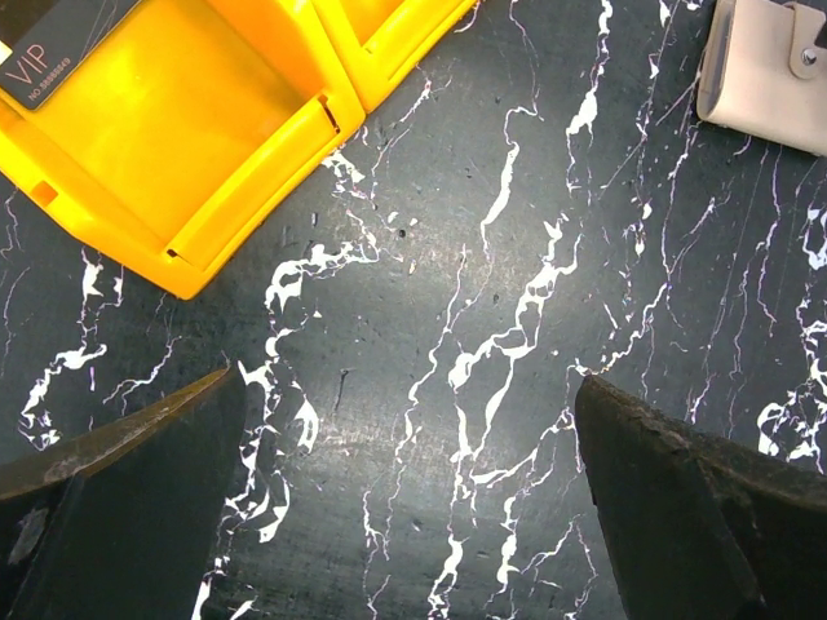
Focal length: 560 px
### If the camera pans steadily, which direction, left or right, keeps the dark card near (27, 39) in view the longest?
left

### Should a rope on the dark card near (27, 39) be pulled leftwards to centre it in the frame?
no

